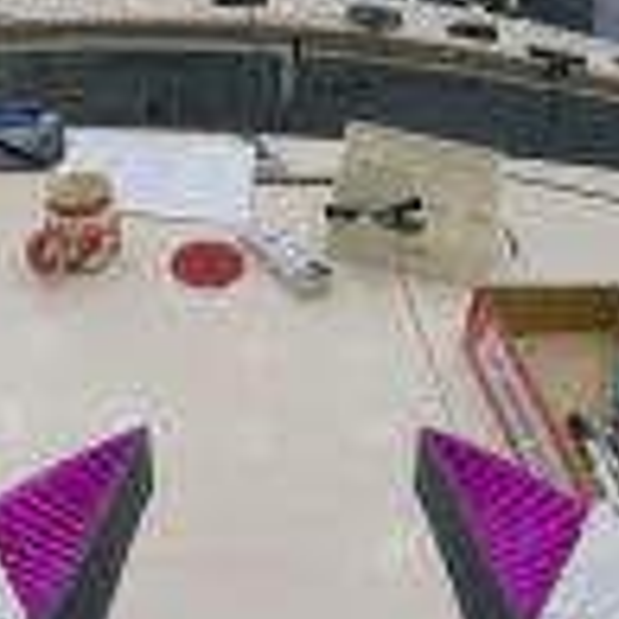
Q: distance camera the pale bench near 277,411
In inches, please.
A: 20.2 in
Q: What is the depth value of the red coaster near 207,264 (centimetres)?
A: 65.8 cm
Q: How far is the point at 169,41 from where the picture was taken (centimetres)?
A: 171.5 cm
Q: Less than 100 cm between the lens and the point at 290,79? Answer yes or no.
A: no
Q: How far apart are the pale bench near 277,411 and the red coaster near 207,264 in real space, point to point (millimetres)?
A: 226 mm
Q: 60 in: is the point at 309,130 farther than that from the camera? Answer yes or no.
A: yes
